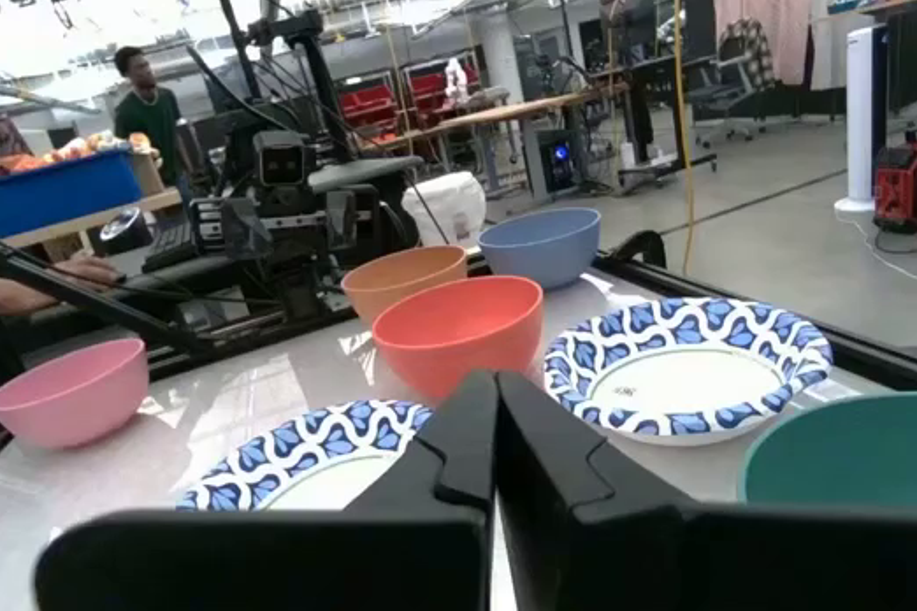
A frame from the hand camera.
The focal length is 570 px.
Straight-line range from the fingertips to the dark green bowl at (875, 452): 23.3 centimeters.
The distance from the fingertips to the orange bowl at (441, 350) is 32.9 centimeters.
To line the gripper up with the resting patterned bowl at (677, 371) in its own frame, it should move 16.4 centimeters to the right and 13.7 centimeters down.
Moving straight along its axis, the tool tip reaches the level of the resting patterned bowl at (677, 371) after 27.0 centimeters.
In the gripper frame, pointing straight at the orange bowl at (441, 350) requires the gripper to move down.
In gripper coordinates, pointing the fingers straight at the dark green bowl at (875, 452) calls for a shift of 18.2 centimeters to the right and 9.3 centimeters down.
